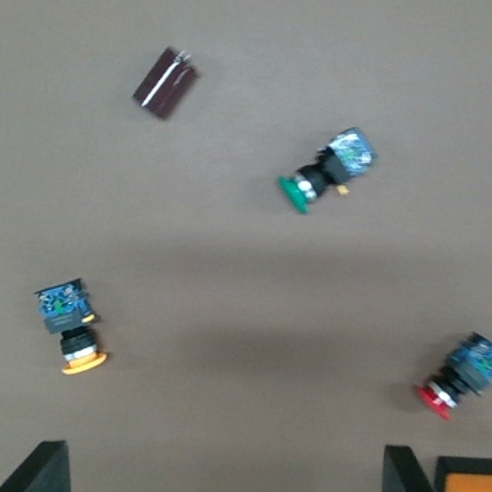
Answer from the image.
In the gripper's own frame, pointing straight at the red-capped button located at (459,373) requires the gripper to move down.
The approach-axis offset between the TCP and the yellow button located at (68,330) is 30.2cm.
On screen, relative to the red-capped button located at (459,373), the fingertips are lower.
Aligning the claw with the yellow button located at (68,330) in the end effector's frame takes 15.9cm left and 3.6cm down.
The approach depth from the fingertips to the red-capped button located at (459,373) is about 29.9cm.
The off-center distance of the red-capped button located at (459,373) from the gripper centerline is 18.5cm right.
